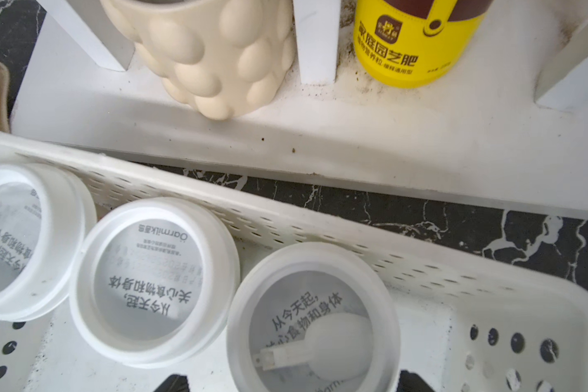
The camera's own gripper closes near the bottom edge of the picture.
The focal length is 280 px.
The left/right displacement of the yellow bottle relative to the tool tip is 6.1 cm right.
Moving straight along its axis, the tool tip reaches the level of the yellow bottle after 10.9 cm.
